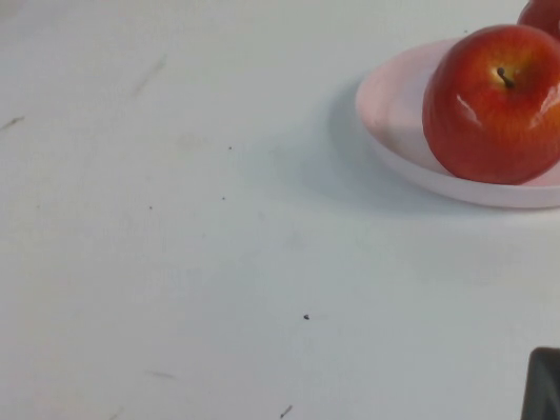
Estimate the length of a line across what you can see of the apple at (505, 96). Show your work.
Physical size ≈ 7.6 cm
Edge pixels: (505, 25), (505, 183)
Apparent size = 183 - 25 = 158 px
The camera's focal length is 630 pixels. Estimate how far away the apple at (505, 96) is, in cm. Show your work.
Distance from the camera = focal length × physical size / apparent size = 630 × 7.6 / 158 = 30.3 cm
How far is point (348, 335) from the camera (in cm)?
28.5
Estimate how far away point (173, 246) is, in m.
0.341
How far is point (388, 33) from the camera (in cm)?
51.9
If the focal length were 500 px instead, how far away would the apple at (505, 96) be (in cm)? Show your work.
Distance from the camera = focal length × physical size / apparent size = 500 × 7.6 / 158 = 24.1 cm
